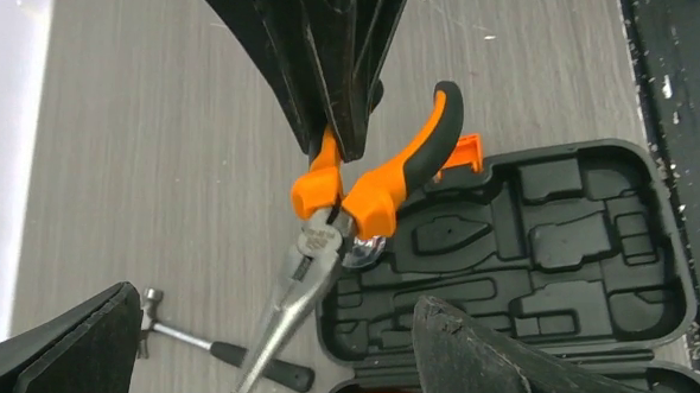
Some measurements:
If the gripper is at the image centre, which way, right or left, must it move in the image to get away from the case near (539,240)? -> left
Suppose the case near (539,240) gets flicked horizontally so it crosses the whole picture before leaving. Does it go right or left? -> left
